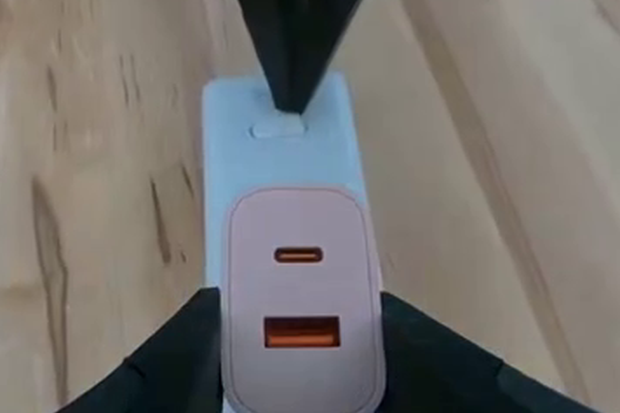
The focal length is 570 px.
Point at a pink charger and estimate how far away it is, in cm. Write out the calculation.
Position in the image: (303, 373)
Edge pixels: (223, 308), (380, 308)
Span in the image = 380 - 223 = 157 px
Real span ≈ 2.6 cm
Depth = focal length * real span / span in the image = 570 * 2.6 / 157 = 9.4 cm
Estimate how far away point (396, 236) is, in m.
0.21
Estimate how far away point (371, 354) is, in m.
0.09
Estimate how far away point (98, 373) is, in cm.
18.7
